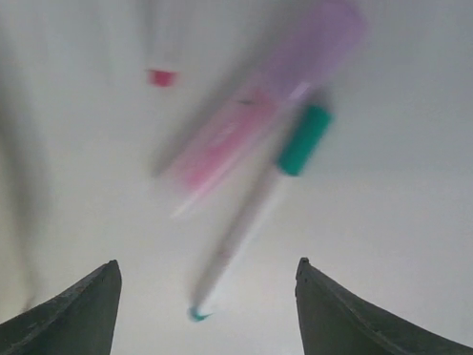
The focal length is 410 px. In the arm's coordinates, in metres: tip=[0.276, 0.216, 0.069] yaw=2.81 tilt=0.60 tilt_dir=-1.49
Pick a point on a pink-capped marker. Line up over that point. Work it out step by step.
Pink-capped marker: pixel (304, 60)
Spot straight below the gripper: (243, 217)
Offset right in the image ≈ 0.025 m
Offset up in the image ≈ 0.074 m
Image right, in the arm's axes = (cos(yaw), sin(yaw)) = (cos(2.81), sin(2.81)) = (-0.946, 0.326)
Image up, in the arm's axes = (-sin(yaw), cos(yaw)) = (-0.326, -0.946)
Move = offset right × image right + offset up × image up = 0.025 × (-0.946, 0.326) + 0.074 × (-0.326, -0.946) = (-0.048, -0.062) m
New position = tip + move = (0.276, 0.216) + (-0.048, -0.062) = (0.228, 0.154) m
Length of the move = √((-0.048)² + (-0.062)²) = 0.078 m
Lined up already (within 0.02 m)? 0.078 ≥ 0.02, so no
